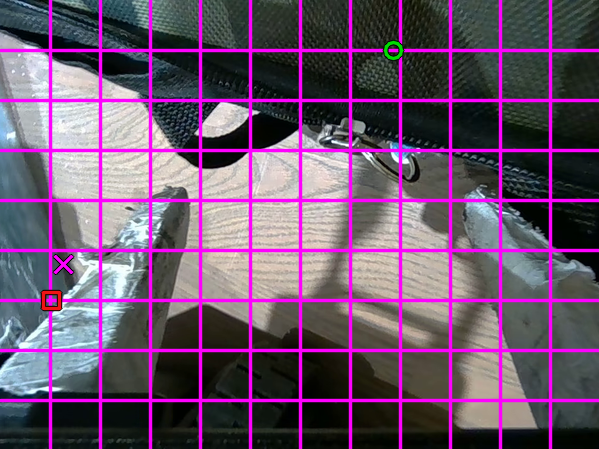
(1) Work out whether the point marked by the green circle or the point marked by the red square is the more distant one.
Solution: Given the point marked by the green circle and the point marked by the red square, the farther one from the lens is the point marked by the red square.
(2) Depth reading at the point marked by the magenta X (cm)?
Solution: The point marked by the magenta X sits 51.8 centimetres from the camera.
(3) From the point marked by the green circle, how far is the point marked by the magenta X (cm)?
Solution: The direct distance between the point marked by the green circle and the point marked by the magenta X works out to 54.4 centimetres.
